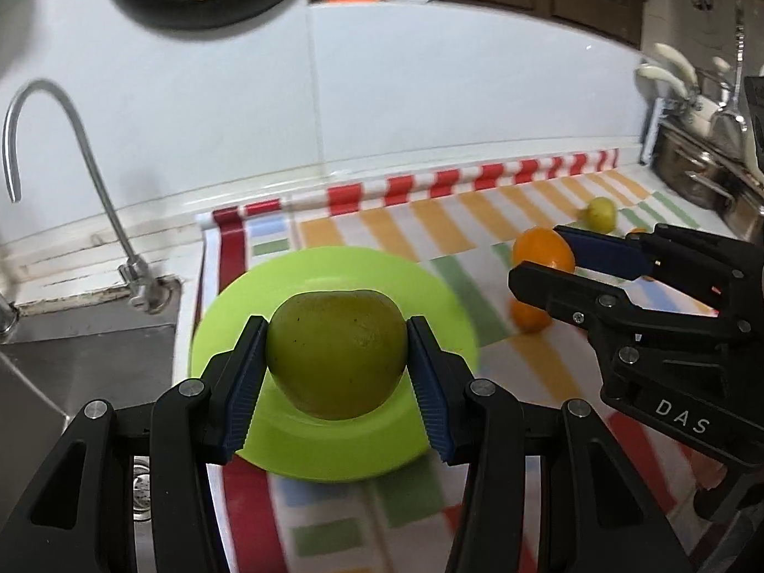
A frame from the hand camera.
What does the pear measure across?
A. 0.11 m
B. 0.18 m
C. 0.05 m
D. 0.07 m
C
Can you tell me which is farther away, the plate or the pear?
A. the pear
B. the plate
B
